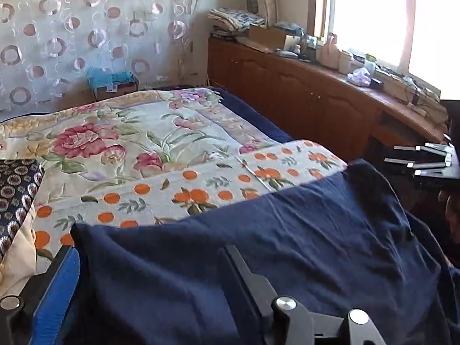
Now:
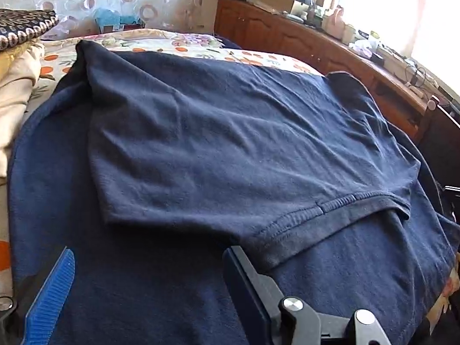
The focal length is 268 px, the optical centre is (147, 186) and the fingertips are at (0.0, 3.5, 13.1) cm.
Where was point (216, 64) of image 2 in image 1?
[235, 220]
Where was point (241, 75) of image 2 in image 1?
[263, 228]
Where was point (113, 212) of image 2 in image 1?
out of view
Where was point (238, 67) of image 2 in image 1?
[258, 215]
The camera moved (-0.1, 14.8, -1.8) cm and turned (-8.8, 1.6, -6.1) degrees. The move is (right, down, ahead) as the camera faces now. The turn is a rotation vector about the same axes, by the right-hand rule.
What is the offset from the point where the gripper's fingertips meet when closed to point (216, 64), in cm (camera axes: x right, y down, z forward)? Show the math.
In image 1: (235, 220)
Lens distortion: too large to triangulate
Estimated depth ≈ 28.2 cm
Right of the camera ≈ 8.1 cm
Down from the camera ≈ -14.2 cm
From the fingertips = (right, down, depth) - fingertips = (8.1, -14.2, 28.2) - (0.0, 3.5, 13.1) = (8.1, -17.7, 15.1) cm
Between the fingers? no
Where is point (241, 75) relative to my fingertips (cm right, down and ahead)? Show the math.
In image 1: (263, 228)
Lens distortion: too large to triangulate
Estimated depth ≈ 28.3 cm
Right of the camera ≈ 11.1 cm
Down from the camera ≈ -13.1 cm
From the fingertips = (right, down, depth) - fingertips = (11.1, -13.1, 28.3) - (0.0, 3.5, 13.1) = (11.1, -16.6, 15.2) cm
Between the fingers? no
